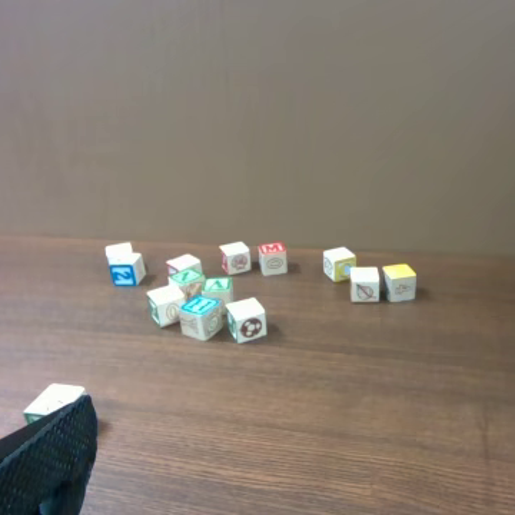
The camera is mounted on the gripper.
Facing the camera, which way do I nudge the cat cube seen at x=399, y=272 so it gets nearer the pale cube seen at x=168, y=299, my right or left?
right

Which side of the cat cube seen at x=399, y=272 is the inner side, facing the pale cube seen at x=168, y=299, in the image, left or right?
left

